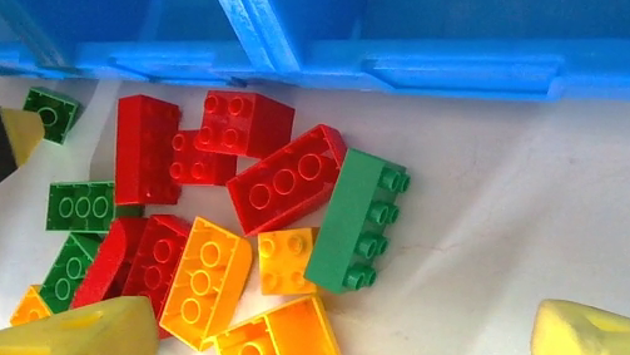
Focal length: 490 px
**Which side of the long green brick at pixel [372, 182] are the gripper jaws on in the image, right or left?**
left

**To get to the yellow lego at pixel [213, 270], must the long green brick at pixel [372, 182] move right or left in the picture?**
left

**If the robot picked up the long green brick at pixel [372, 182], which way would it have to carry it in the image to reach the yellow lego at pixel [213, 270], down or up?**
down

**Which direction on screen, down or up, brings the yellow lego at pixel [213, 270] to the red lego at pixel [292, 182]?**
up

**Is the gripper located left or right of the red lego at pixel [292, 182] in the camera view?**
right

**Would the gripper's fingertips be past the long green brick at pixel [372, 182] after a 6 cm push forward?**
no

